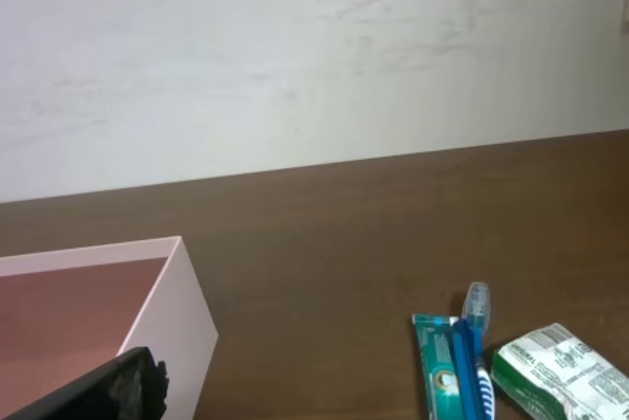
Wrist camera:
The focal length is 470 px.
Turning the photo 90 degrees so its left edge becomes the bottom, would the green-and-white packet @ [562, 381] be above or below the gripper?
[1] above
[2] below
1
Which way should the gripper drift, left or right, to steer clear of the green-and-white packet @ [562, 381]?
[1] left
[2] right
1
